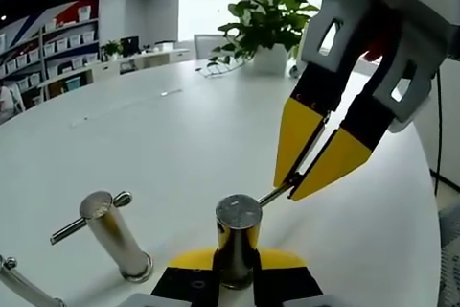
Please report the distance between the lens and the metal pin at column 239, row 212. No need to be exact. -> about 9 cm
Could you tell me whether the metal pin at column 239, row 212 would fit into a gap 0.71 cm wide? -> no
